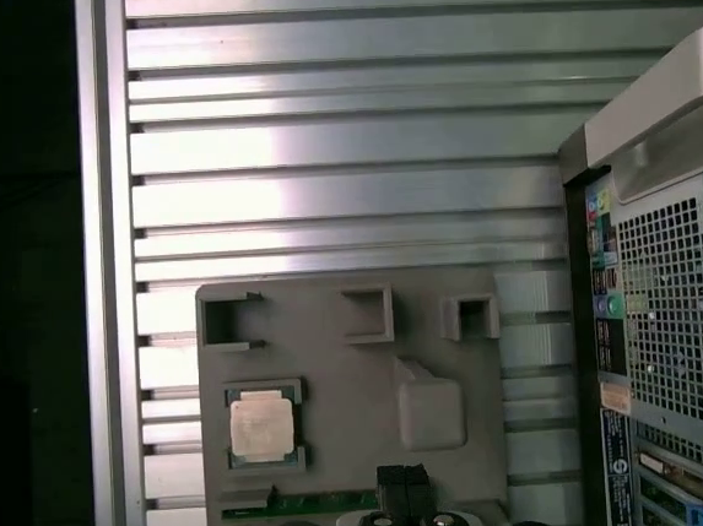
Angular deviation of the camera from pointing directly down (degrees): 7
